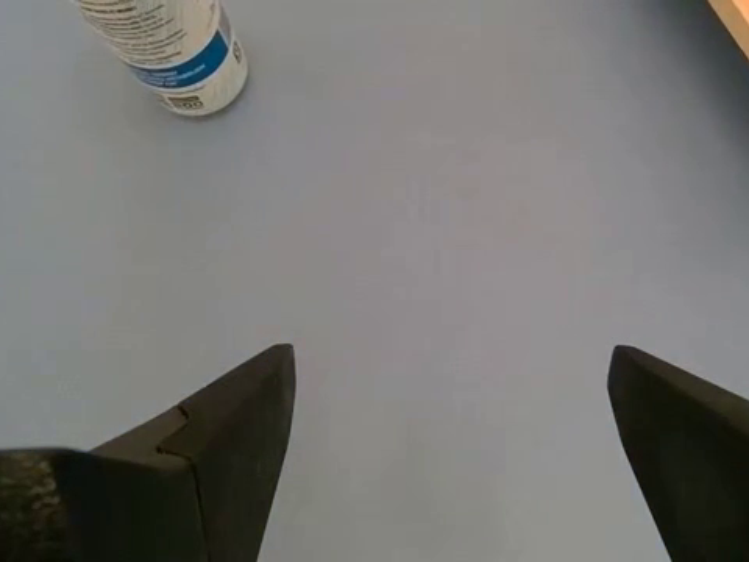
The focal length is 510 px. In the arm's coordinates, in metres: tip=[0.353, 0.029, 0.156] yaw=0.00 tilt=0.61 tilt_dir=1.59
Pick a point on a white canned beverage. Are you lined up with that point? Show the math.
White canned beverage: at (167, 36)
Going straight down, the gripper lands at: (438, 396)
Gap right in the picture ≈ -0.118 m
Gap up in the picture ≈ 0.146 m
Picture right, in the arm's axes = (cos(yaw), sin(yaw)) = (cos(0.00), sin(0.00)) = (1.000, 0.000)
Picture up, in the arm's axes = (-sin(yaw), cos(yaw)) = (0.000, 1.000)
Move = gap right * picture right + gap up * picture up = -0.118 * (1.000, 0.000) + 0.146 * (0.000, 1.000) = (-0.118, 0.146) m
New position = tip + move = (0.353, 0.029) + (-0.118, 0.146) = (0.235, 0.175) m
Length of the move = sqrt((-0.118)^2 + 0.146^2) = 0.188 m
Lined up (within 0.02 m)? 0.188 >= 0.02, so no
